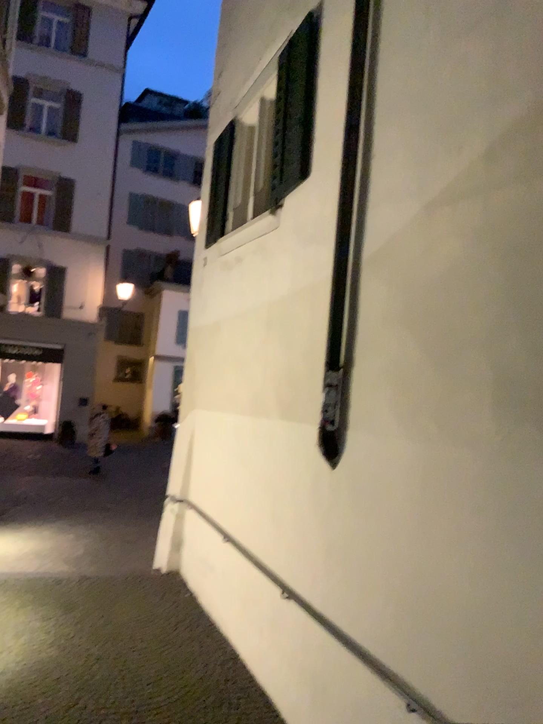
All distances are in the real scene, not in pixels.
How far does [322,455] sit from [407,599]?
1074 millimetres

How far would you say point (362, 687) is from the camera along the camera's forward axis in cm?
310

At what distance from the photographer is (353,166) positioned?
362 centimetres

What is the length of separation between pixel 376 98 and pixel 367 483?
224cm

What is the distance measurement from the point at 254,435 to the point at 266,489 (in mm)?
513

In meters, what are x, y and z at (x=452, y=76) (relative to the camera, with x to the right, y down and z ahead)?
(0.87, -1.32, 2.87)

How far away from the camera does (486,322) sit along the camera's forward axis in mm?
2521

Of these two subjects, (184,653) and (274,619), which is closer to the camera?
(274,619)

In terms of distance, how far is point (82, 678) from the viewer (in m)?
4.40

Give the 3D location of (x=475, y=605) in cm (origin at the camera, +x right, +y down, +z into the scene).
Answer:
(82, 101, 241)

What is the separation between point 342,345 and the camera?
3.57 meters

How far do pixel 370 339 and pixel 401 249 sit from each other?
1.76 ft

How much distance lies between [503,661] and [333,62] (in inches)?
146

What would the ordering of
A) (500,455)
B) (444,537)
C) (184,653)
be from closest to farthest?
(500,455) → (444,537) → (184,653)

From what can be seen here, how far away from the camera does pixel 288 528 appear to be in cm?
418

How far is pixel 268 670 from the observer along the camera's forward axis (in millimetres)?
4270

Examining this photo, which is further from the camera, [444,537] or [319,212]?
[319,212]

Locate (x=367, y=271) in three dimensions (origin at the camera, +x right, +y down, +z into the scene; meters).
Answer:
(0.56, -0.48, 3.50)

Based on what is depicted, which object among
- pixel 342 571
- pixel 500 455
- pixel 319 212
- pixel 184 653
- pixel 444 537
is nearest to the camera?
pixel 500 455

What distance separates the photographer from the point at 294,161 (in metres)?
4.66

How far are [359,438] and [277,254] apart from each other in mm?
2030

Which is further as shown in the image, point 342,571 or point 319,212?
point 319,212

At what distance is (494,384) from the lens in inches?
96.1
